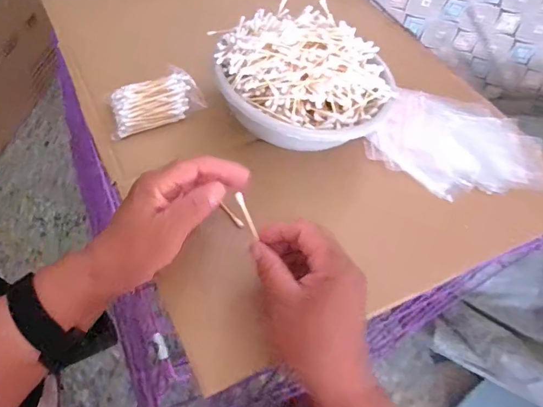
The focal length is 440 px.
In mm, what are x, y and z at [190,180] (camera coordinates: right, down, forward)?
(-68, -20, 348)

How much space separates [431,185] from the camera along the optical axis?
51.6 centimetres

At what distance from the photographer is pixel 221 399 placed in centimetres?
89.0

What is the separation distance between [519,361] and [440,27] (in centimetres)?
60.7

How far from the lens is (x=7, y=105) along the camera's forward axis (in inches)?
37.52

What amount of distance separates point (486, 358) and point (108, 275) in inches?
31.31

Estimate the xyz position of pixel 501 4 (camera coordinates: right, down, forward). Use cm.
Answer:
(40.1, -36.6, 85.3)

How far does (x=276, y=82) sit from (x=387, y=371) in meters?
0.779

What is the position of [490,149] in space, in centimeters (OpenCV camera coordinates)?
(23.6, -6.7, 55.1)

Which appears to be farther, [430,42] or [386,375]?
[386,375]

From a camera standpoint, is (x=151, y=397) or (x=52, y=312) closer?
(x=52, y=312)

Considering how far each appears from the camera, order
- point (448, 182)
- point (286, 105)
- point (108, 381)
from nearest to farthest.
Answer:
point (286, 105), point (448, 182), point (108, 381)

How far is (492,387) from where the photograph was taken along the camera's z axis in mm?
1083

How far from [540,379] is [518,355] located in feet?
0.153

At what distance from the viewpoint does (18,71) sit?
94.8 centimetres

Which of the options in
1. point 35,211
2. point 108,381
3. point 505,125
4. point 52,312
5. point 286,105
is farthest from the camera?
point 35,211

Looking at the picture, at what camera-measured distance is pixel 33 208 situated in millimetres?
988

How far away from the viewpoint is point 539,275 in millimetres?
913

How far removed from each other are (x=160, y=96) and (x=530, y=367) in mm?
787

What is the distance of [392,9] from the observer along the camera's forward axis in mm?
876

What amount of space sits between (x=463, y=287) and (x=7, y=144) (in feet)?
3.341

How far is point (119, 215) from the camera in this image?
1.103ft

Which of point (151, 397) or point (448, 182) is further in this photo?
point (151, 397)
